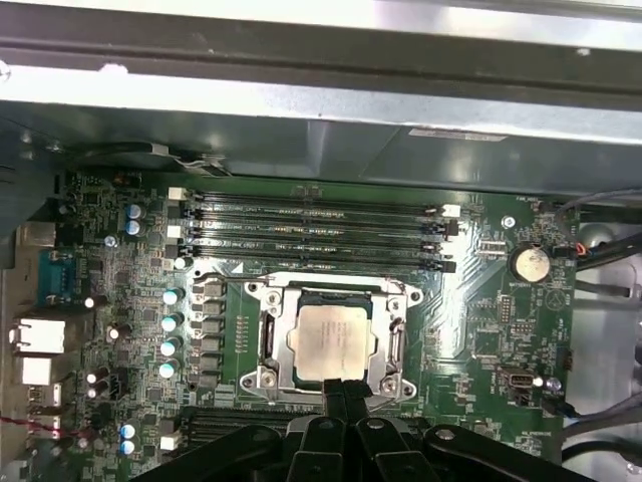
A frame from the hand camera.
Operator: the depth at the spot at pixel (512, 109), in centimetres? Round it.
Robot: roughly 8 centimetres
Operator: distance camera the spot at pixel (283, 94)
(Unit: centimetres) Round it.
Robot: roughly 8 centimetres
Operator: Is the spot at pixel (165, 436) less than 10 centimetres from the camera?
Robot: nope
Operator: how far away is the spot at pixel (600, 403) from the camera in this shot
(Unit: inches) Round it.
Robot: roughly 10 inches
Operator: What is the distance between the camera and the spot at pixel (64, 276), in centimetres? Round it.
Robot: roughly 22 centimetres
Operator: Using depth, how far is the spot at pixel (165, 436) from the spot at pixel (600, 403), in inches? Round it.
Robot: roughly 10 inches
